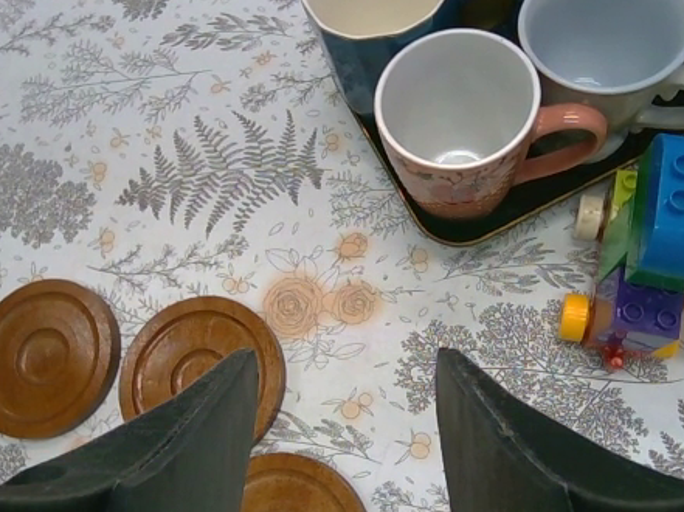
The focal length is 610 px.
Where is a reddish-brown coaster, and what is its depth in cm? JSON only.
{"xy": [45, 352], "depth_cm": 41.5}
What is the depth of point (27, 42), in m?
0.52
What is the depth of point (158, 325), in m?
0.40
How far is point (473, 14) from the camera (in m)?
0.33
